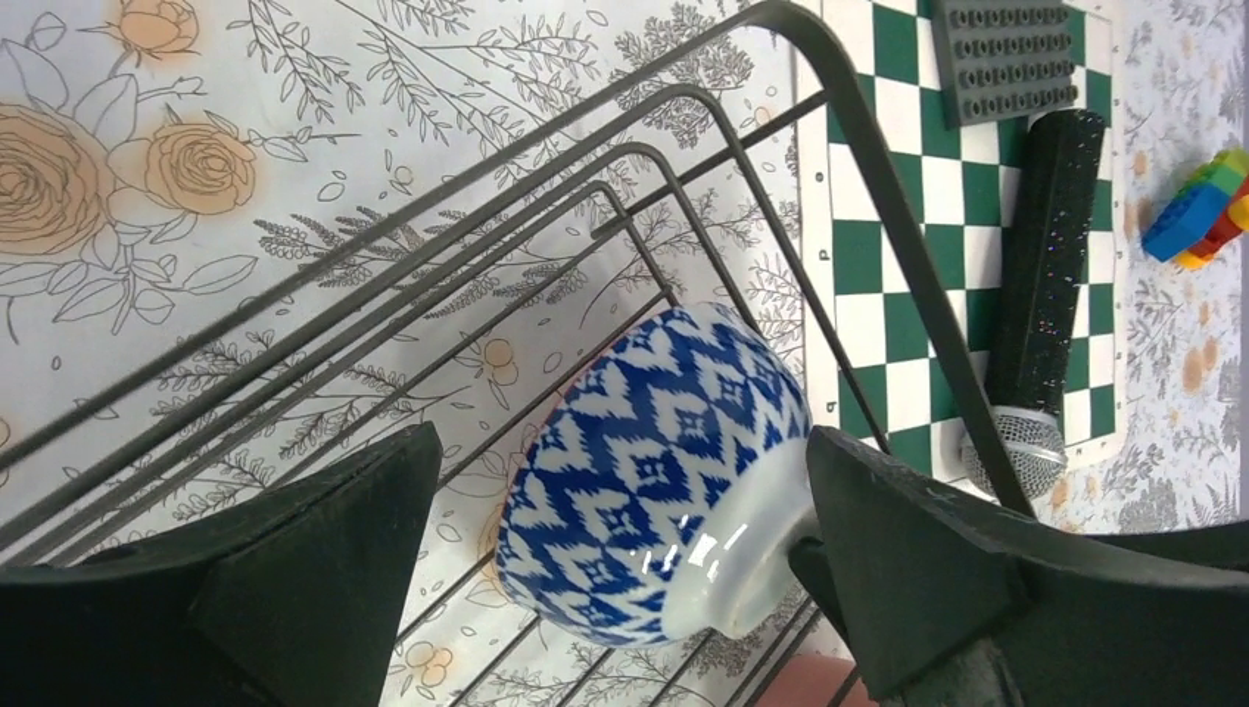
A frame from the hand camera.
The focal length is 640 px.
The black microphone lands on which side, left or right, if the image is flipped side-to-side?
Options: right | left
left
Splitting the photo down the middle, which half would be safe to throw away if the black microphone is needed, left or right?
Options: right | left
left
